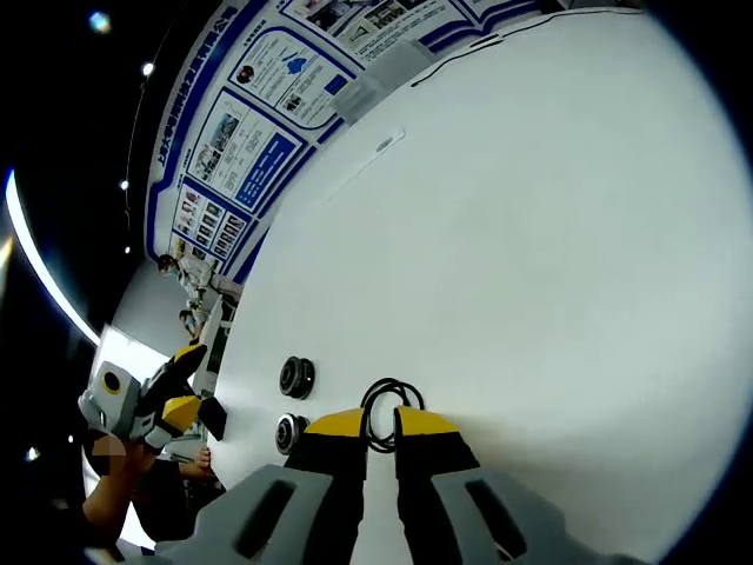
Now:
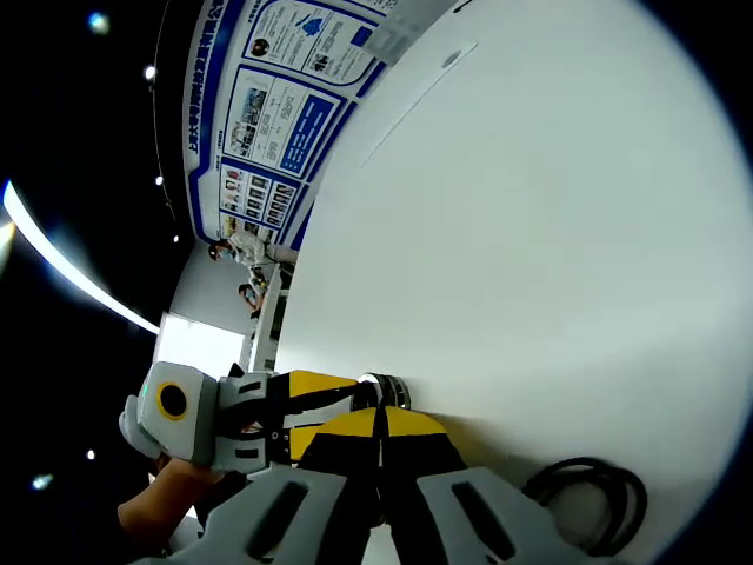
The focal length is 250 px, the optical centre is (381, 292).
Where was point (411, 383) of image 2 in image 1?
[316, 362]
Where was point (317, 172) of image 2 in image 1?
[268, 209]
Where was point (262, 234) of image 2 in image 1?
[208, 263]
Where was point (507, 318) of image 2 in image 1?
[361, 320]
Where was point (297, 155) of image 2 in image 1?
[252, 190]
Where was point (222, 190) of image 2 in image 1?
[179, 210]
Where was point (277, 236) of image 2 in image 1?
[221, 266]
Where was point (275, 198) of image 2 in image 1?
[226, 228]
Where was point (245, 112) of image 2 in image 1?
[215, 136]
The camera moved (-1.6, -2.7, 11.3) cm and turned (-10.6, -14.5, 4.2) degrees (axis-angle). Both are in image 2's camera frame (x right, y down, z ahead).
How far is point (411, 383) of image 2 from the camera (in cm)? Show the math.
In image 1: (316, 362)
Lens distortion: small
Corrected for the turn = (316, 362) rotated by (10.6, 14.5, -4.2) degrees = (385, 315)
Parallax in y = 315 - 383 = -68 px
Pixels from centre = 315 - 292 = 23 px
Depth = (focal length * move down - pixels from centre * move ahead) / parallax = (250 * (-2.7) - 23 * 11.3) / (-68) = (-675 - 259.9) / (-68) = -934.9 / (-68) = 13.7 cm
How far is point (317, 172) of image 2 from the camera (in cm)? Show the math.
In image 1: (268, 209)
Lens distortion: too large to triangulate
Estimated depth ≈ 240.5 cm
